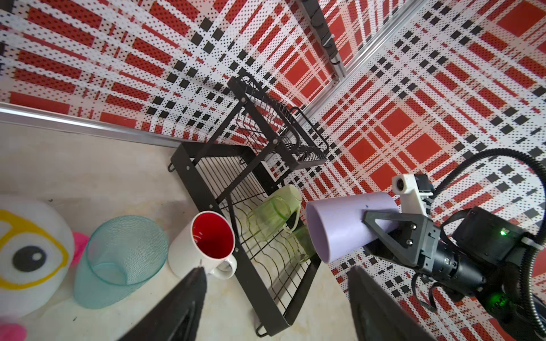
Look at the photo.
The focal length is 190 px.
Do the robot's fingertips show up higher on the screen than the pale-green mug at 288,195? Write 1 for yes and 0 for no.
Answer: 0
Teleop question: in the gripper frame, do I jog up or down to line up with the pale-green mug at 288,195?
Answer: down
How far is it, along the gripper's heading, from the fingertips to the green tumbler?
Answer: 30 centimetres
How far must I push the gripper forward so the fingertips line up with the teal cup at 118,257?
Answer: 12 centimetres
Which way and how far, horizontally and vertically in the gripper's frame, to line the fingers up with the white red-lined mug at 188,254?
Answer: left by 13 centimetres, down by 15 centimetres
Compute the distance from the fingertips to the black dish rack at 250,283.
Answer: 30 centimetres
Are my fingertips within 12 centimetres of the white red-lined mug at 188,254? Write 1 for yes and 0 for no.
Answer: 0
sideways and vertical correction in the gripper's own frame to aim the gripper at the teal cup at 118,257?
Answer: left by 22 centimetres, down by 14 centimetres
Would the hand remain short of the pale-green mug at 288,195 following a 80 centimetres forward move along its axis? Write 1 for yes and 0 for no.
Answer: 0
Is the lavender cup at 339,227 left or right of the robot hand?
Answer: right
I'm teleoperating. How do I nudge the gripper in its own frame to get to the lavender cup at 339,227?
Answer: right by 9 centimetres, down by 10 centimetres, forward by 14 centimetres
